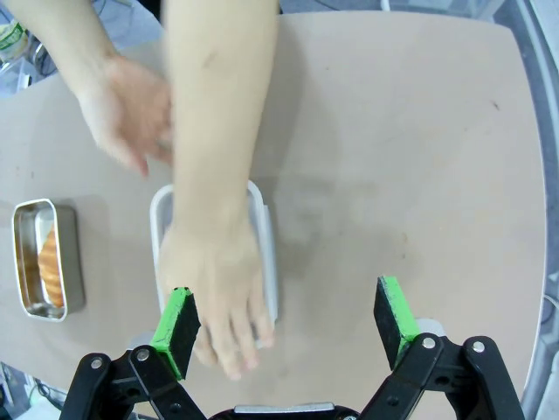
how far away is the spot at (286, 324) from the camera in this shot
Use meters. The depth is 0.383 meters.
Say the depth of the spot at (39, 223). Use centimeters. Roughly 43.6 centimeters.
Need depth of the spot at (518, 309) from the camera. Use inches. Maybe 13.4 inches.
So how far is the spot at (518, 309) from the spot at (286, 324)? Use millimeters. Around 326 millimeters.
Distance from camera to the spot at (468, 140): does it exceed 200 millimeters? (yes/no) Yes
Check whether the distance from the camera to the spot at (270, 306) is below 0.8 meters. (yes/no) Yes
